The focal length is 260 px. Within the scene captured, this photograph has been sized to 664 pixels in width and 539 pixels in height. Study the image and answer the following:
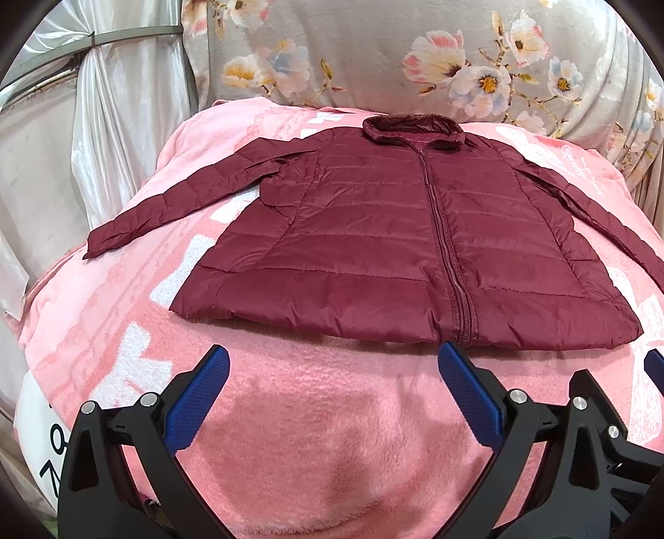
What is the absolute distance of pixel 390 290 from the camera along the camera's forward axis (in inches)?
7.26

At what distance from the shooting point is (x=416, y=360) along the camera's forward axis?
18.1cm

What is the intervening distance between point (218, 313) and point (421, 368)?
16.8 centimetres

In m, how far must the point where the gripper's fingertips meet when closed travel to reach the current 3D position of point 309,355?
0.073

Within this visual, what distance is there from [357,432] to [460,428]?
74 mm

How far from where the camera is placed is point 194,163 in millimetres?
517

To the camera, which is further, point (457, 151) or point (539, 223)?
point (457, 151)

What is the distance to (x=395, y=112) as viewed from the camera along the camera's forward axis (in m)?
0.673

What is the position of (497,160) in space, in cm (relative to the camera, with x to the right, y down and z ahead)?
(34.3, -22.6, 41.2)

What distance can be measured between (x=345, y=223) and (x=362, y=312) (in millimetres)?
132

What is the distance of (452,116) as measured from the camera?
0.631m

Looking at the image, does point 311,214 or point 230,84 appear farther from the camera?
point 230,84

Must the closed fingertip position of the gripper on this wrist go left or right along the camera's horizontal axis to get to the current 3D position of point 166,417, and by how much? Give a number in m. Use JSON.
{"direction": "left", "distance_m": 0.051}

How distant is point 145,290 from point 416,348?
0.305m

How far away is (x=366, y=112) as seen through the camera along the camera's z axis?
687mm

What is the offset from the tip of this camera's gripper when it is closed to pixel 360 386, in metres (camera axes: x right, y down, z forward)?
(0.022, 0.051, 0.042)

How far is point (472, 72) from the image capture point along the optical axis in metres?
0.477

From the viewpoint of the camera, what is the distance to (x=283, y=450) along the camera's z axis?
0.460ft

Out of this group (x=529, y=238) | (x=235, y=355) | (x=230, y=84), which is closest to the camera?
(x=235, y=355)

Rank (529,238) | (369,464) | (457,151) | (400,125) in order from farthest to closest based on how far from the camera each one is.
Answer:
(400,125), (457,151), (529,238), (369,464)

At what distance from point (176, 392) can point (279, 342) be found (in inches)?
5.28

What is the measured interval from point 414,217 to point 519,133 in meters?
0.700

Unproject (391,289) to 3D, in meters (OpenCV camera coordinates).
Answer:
(0.044, 0.015, 0.186)

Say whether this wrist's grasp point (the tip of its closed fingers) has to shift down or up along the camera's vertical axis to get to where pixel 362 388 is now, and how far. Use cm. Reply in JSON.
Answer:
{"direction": "down", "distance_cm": 5.2}

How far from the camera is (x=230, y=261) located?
0.248 m

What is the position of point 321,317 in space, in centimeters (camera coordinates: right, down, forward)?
(-0.7, 3.3, 17.3)

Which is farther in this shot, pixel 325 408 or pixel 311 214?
pixel 311 214
